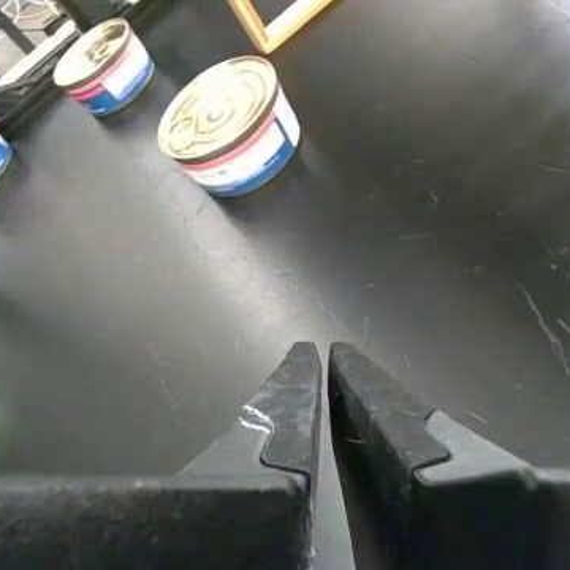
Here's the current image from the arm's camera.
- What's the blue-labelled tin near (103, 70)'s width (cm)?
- I'd estimate 7.8 centimetres.
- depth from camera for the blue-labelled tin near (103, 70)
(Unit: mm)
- Its depth is about 457 millimetres.
